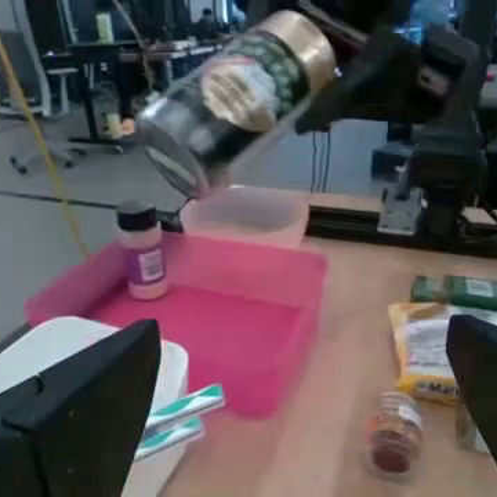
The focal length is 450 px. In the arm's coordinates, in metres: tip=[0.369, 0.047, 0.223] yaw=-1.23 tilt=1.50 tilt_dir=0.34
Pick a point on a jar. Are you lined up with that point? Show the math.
Jar: pixel (227, 95)
Spot straight below the gripper: below the image
Offset right in the image ≈ -0.027 m
Offset up in the image ≈ 0.149 m
Image right, in the arm's axes = (cos(yaw), sin(yaw)) = (cos(-1.23), sin(-1.23)) = (0.334, -0.942)
Image up, in the arm's axes = (-sin(yaw), cos(yaw)) = (0.942, 0.334)
Move = offset right × image right + offset up × image up = -0.027 × (0.334, -0.942) + 0.149 × (0.942, 0.334) = (0.131, 0.075) m
Goal = tip + move = (0.369, 0.047) + (0.131, 0.075) = (0.500, 0.122) m
Length of the move = √(0.131² + 0.075²) = 0.151 m
Lined up (within 0.02 m)? 0.151 ≥ 0.02, so no
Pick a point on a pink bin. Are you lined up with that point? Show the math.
Pink bin: pixel (269, 338)
Spot straight below the gripper: below the image
Offset right in the image ≈ -0.004 m
Offset up in the image ≈ 0.294 m
Image right, in the arm's axes = (cos(yaw), sin(yaw)) = (cos(-1.23), sin(-1.23)) = (0.334, -0.942)
Image up, in the arm's axes = (-sin(yaw), cos(yaw)) = (0.942, 0.334)
Move = offset right × image right + offset up × image up = -0.004 × (0.334, -0.942) + 0.294 × (0.942, 0.334) = (0.276, 0.102) m
Goal = tip + move = (0.369, 0.047) + (0.276, 0.102) = (0.645, 0.149) m
Length of the move = √(0.276² + 0.102²) = 0.294 m
Lined up (within 0.02 m)? 0.294 ≥ 0.02, so no
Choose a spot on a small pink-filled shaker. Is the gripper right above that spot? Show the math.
Small pink-filled shaker: pixel (141, 251)
Spot straight below the gripper: below the image
Offset right in the image ≈ -0.146 m
Offset up in the image ≈ 0.365 m
Image right, in the arm's axes = (cos(yaw), sin(yaw)) = (cos(-1.23), sin(-1.23)) = (0.334, -0.942)
Image up, in the arm's axes = (-sin(yaw), cos(yaw)) = (0.942, 0.334)
Move = offset right × image right + offset up × image up = -0.146 × (0.334, -0.942) + 0.365 × (0.942, 0.334) = (0.295, 0.259) m
Goal = tip + move = (0.369, 0.047) + (0.295, 0.259) = (0.664, 0.306) m
Length of the move = √(0.295² + 0.259²) = 0.393 m
Lined up (within 0.02 m)? 0.393 ≥ 0.02, so no
